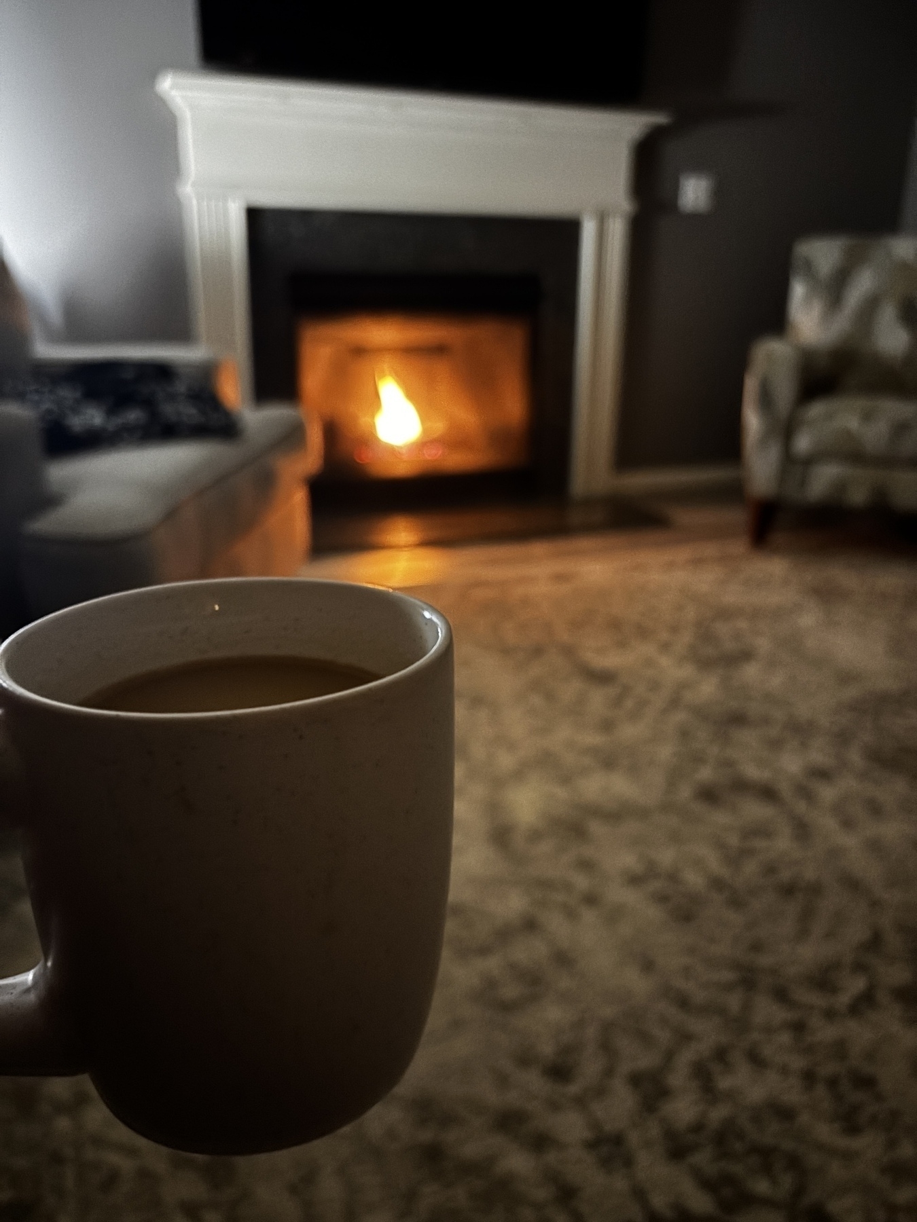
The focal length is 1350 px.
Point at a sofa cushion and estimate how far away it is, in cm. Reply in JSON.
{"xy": [152, 510], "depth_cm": 247.8}
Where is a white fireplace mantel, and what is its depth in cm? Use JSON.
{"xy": [409, 178], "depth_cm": 417.8}
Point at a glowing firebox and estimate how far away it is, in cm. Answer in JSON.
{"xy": [418, 392], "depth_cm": 460.6}
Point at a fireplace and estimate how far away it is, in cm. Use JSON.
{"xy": [443, 212], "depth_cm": 427.8}
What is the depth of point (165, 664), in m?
1.617
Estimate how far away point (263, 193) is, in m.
4.029
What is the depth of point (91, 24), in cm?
388.5
